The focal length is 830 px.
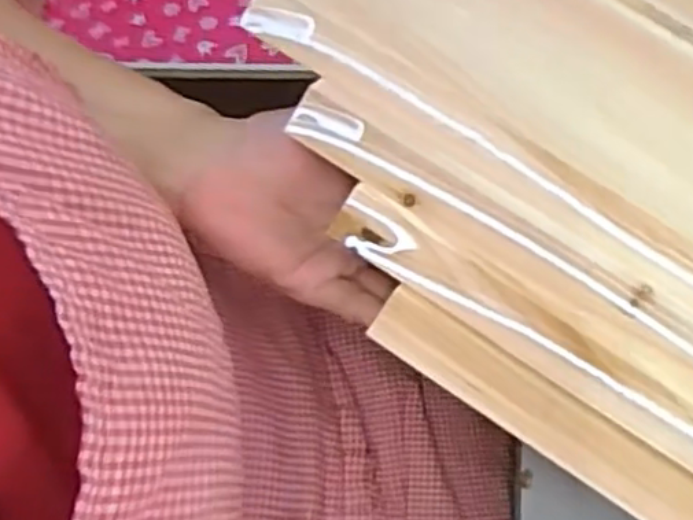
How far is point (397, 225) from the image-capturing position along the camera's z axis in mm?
381

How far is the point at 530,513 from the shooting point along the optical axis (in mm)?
421

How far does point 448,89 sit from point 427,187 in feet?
0.164

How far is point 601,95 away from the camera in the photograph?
1.303 feet

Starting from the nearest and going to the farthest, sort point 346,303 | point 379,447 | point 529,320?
point 529,320
point 346,303
point 379,447

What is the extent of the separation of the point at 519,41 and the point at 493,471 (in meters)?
0.284

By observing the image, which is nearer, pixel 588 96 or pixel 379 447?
pixel 588 96

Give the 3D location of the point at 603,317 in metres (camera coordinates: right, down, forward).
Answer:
(0.114, 0.026, 0.353)

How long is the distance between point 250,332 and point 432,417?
5.29 inches

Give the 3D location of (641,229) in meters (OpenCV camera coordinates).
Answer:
(0.131, -0.013, 0.350)

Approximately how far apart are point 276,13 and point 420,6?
7.5 centimetres

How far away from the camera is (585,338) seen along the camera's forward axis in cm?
35.5

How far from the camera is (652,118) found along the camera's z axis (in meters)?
0.391

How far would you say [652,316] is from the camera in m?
0.346

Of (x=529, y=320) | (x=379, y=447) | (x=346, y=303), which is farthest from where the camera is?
(x=379, y=447)

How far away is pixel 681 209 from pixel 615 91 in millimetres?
78

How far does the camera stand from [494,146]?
37.6cm

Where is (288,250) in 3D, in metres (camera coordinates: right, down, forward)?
(-0.026, -0.005, 0.419)

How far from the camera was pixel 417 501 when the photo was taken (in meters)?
0.520

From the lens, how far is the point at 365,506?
0.509 m

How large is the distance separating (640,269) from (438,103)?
0.122 m

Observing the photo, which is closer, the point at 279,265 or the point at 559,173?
the point at 559,173

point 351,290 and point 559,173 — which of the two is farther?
point 351,290
